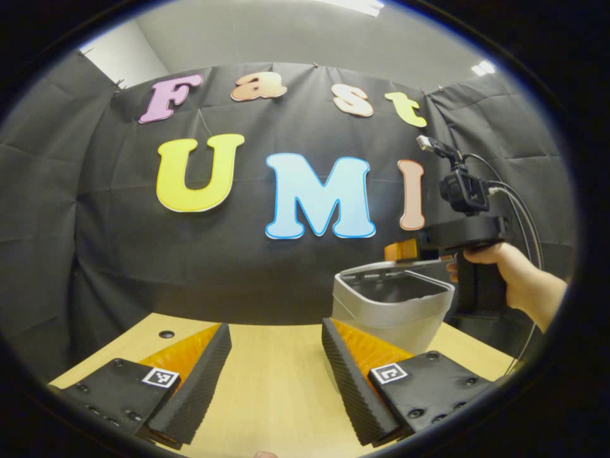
[request] Determine whether the surface at (176, 285) is positioned at a distance of less than 0.2 m from the camera. (Y/N)
[reply] N
[request] Please identify which of the surface at (311, 346) and the surface at (210, 147) is nearest the camera.
[reply] surface at (311, 346)
[request] The surface at (312, 176) is less than 0.96 m from camera, true? (Y/N)
[reply] Y
[request] Say the depth of the surface at (237, 204). Report lengths in m. Just the number.
[reply] 0.674
